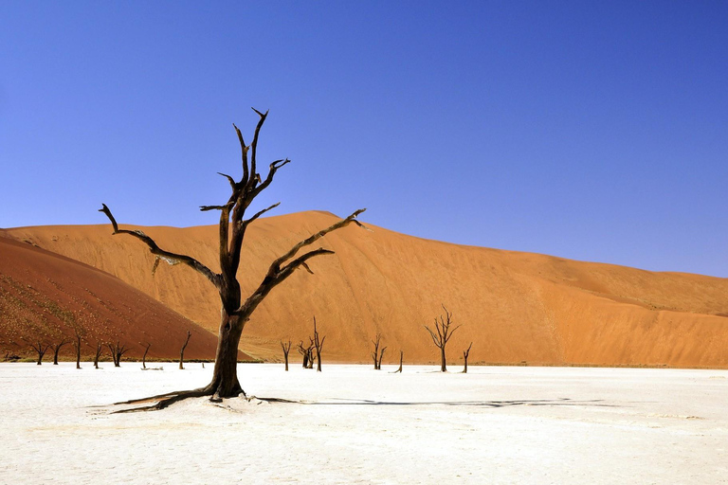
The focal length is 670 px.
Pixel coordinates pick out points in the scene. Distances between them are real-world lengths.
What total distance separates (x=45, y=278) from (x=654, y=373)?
156 feet

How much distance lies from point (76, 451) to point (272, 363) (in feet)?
161

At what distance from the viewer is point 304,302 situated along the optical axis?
79.9 m

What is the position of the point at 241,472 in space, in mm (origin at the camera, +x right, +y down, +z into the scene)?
(-1393, 2609, 7637)

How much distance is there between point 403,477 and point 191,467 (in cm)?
251

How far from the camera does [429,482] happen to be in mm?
7223

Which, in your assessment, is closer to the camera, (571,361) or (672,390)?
(672,390)

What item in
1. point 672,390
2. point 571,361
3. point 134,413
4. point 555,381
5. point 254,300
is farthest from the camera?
point 571,361

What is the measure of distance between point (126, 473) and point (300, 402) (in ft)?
31.1

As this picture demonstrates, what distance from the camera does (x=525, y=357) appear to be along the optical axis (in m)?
74.2

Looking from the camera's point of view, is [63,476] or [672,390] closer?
[63,476]

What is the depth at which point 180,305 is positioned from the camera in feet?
255

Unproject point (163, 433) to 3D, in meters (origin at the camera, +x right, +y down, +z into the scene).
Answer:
(-3.24, 3.09, 10.88)

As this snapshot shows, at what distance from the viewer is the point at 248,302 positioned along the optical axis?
16.2 meters

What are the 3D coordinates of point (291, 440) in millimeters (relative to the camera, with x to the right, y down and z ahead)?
(-1114, 3036, 10336)

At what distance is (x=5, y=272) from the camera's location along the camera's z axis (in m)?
53.7

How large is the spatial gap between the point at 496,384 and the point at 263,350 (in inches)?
1638

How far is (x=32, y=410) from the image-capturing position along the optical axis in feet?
46.2

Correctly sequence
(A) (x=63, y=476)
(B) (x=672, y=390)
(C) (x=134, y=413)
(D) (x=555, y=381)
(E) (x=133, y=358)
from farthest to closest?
1. (E) (x=133, y=358)
2. (D) (x=555, y=381)
3. (B) (x=672, y=390)
4. (C) (x=134, y=413)
5. (A) (x=63, y=476)

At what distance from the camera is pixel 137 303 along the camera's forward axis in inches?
2406

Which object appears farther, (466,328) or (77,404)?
(466,328)

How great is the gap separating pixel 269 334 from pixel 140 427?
203ft

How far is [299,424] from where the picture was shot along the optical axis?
1233cm
